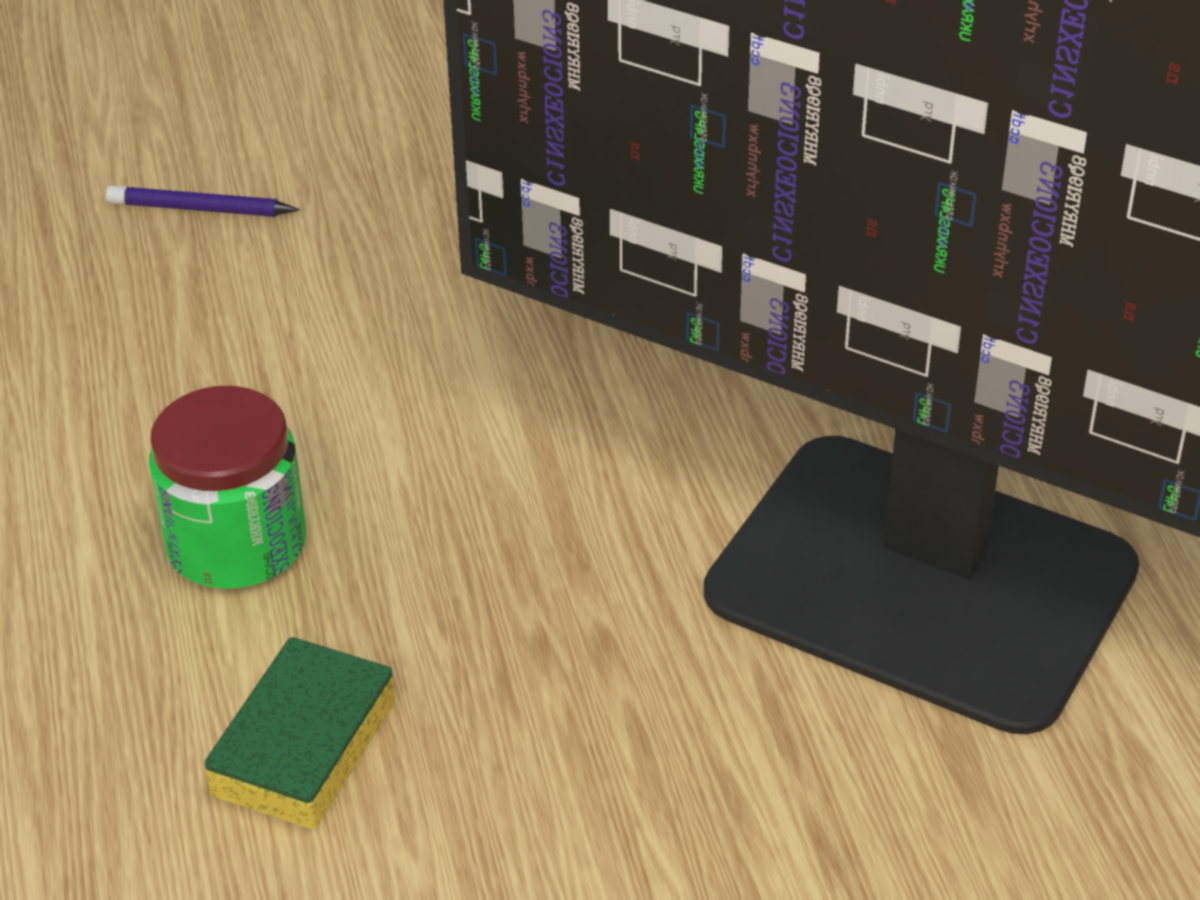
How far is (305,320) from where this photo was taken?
157.6 cm

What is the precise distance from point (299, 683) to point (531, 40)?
0.373m

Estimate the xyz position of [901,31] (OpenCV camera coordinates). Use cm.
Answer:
(14.7, -20.4, 115.5)

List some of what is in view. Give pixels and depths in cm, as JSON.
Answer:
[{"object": "sponge", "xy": [300, 732], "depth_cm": 127.7}, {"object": "jar", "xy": [227, 487], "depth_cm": 133.8}]

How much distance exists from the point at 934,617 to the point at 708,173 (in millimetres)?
291

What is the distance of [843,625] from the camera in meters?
1.356

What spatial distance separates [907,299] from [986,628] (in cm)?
21.2

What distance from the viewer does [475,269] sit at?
55.88 inches

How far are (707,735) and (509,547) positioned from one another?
0.610ft

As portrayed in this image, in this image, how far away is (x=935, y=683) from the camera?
1323mm

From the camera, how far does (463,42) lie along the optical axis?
1309 mm

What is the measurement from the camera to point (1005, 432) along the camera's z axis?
1.281 metres

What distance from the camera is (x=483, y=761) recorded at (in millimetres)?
1298

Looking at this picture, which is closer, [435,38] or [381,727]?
[381,727]

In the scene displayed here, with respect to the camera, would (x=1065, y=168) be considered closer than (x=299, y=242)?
Yes

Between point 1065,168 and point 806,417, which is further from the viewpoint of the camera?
point 806,417

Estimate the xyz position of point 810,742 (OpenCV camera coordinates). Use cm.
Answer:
(11.6, 16.1, 130.5)

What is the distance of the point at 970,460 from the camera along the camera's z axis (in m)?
1.322
